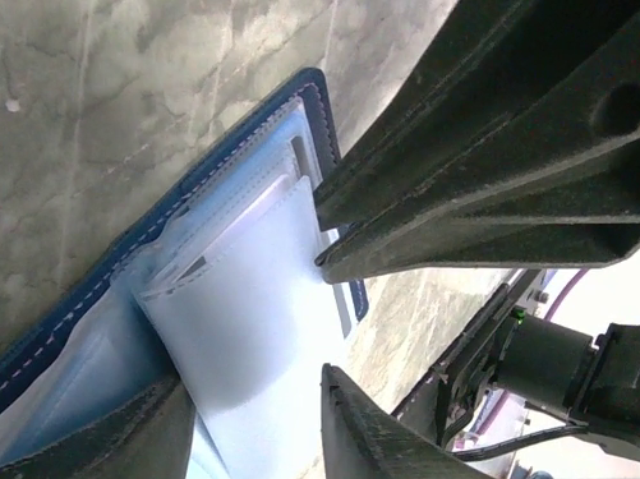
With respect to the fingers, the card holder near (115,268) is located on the left.
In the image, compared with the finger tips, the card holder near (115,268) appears higher.
